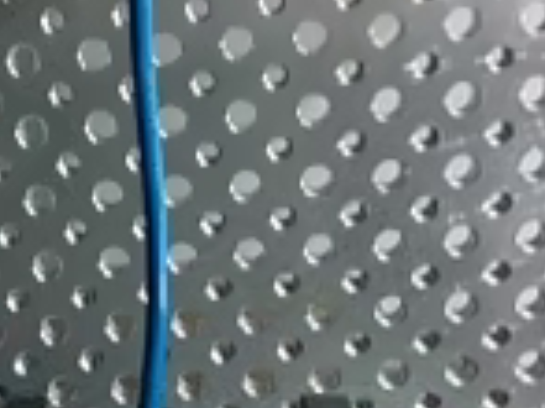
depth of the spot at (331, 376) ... 33.6 cm
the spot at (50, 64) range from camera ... 31.1 cm
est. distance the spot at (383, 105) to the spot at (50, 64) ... 9.4 cm
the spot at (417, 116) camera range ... 31.9 cm
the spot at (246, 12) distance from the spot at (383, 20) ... 3.7 cm
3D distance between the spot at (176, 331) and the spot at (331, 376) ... 4.9 cm
